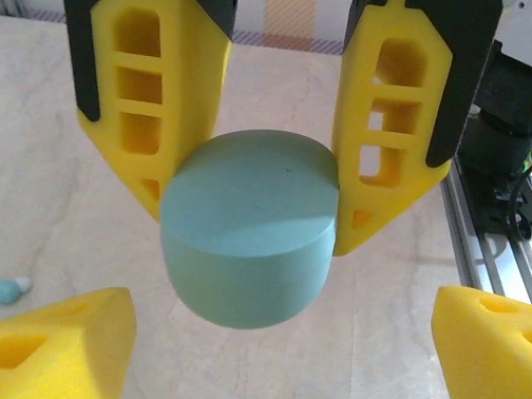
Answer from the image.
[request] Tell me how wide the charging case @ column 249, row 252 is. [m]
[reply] Around 0.035 metres across.
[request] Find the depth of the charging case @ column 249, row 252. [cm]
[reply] 7.7 centimetres.
